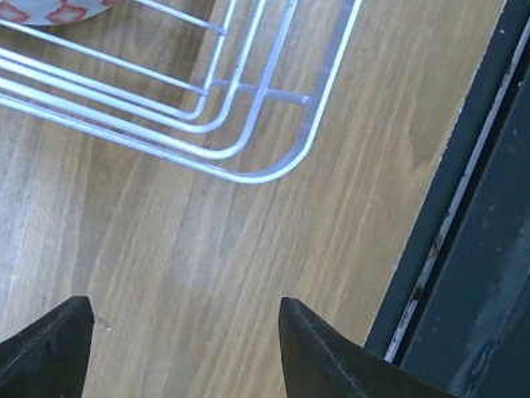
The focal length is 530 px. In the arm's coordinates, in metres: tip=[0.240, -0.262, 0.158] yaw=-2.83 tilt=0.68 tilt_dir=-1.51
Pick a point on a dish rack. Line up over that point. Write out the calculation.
Dish rack: at (225, 112)
Where the gripper would land: (144, 220)
Gap right in the picture ≈ 0.033 m
Gap up in the picture ≈ 0.057 m
Picture right, in the arm's axes = (cos(yaw), sin(yaw)) = (cos(-2.83), sin(-2.83)) = (-0.952, -0.307)
Picture up, in the arm's axes = (-sin(yaw), cos(yaw)) = (0.307, -0.952)
Move = gap right * picture right + gap up * picture up = 0.033 * (-0.952, -0.307) + 0.057 * (0.307, -0.952) = (-0.014, -0.064) m
Target = tip + move = (0.240, -0.262) + (-0.014, -0.064) = (0.226, -0.326) m
Distance to move = sqrt((-0.014)^2 + (-0.064)^2) = 0.066 m
Lined up before the move (within 0.02 m)? 0.066 >= 0.02, so no
